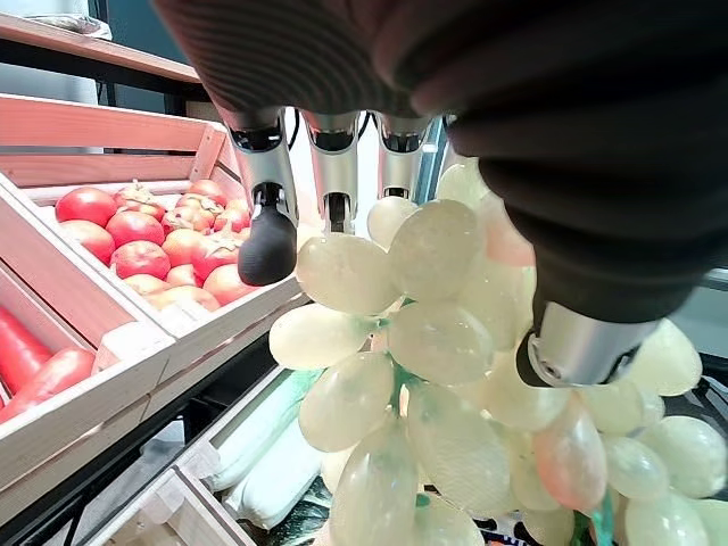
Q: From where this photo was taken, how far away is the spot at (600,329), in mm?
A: Maybe 68 mm.
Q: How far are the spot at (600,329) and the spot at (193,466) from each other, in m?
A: The distance is about 0.417 m.
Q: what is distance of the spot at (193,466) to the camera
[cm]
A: 37.3 cm or so.
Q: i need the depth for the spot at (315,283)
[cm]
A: About 11.4 cm from the camera.
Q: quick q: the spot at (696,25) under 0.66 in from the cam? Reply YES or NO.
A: NO.
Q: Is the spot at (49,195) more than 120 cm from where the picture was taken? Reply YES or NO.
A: NO.
